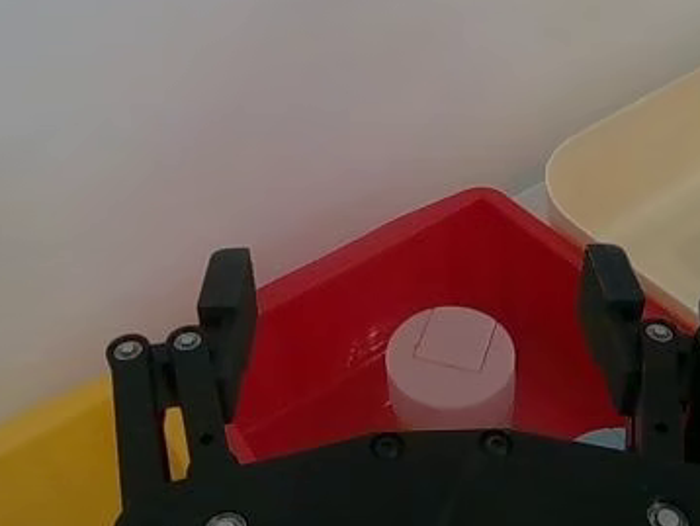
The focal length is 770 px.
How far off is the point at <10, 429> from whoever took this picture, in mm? 313 millimeters or so.
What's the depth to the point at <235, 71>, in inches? Somewhere near 13.3 inches.
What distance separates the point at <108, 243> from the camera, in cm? Its depth is about 34.9 centimeters.
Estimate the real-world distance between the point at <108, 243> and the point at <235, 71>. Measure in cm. 9.4 centimeters
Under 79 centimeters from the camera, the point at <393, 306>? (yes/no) Yes.
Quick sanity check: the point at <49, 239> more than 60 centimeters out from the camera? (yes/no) No.
